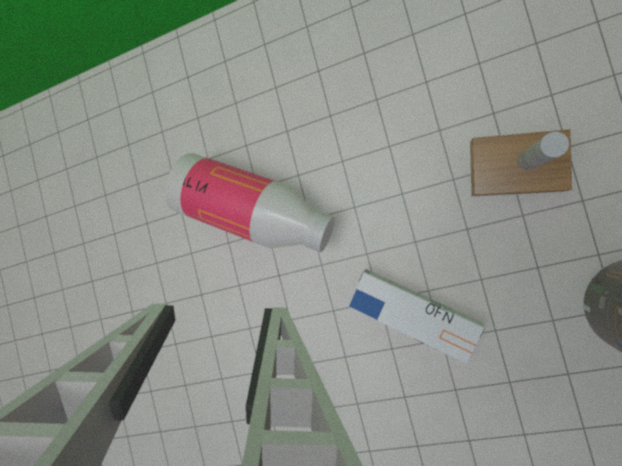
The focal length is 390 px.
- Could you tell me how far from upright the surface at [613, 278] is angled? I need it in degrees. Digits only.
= 0
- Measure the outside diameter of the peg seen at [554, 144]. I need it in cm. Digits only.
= 1.4
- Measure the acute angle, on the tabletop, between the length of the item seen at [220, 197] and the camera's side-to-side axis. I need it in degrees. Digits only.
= 19
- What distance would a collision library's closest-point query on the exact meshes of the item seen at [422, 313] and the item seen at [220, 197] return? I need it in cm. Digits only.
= 3.5
